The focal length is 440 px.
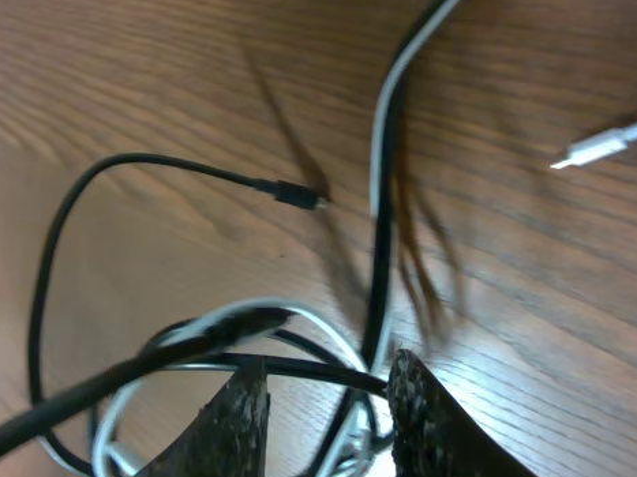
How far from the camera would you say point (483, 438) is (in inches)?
2.41

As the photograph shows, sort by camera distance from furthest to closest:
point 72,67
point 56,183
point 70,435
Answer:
point 70,435 > point 56,183 > point 72,67

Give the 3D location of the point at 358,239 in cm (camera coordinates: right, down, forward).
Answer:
(2.0, 0.0, 22.0)

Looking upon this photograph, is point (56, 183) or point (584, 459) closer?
point (584, 459)

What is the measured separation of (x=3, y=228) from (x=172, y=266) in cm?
21.7

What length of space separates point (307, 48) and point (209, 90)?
2.69 inches

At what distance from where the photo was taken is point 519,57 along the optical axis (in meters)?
0.177

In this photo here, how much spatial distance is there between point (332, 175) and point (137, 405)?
229mm

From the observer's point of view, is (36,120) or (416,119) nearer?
(416,119)

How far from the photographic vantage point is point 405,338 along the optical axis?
0.212m

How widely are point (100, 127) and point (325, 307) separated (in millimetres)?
211

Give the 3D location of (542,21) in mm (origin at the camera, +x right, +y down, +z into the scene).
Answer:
(87, -85, 171)

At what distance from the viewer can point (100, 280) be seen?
0.327 m

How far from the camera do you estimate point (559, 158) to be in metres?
0.173

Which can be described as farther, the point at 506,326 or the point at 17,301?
the point at 17,301

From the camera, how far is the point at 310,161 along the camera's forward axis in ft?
0.751

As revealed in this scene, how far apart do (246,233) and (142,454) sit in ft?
0.648

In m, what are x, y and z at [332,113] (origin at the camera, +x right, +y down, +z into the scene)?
(0.007, -0.062, 0.220)

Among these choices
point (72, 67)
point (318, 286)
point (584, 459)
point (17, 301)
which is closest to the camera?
point (584, 459)

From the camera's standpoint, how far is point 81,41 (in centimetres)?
31.3

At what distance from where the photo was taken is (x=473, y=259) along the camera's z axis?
0.193 m

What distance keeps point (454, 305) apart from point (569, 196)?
0.065 metres

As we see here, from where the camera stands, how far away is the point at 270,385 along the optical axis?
256 millimetres
